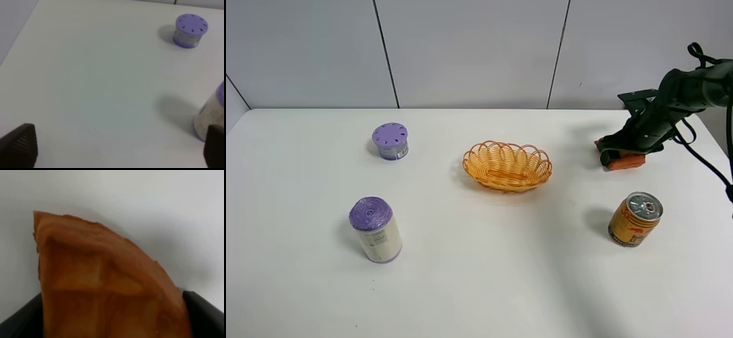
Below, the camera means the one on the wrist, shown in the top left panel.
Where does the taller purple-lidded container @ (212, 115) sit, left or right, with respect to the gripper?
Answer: right
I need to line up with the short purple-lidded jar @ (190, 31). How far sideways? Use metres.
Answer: right: 0.212 m
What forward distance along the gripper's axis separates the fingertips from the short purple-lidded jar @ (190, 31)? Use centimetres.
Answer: around 39.5 cm
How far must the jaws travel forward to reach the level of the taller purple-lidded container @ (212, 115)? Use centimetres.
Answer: around 16.2 cm
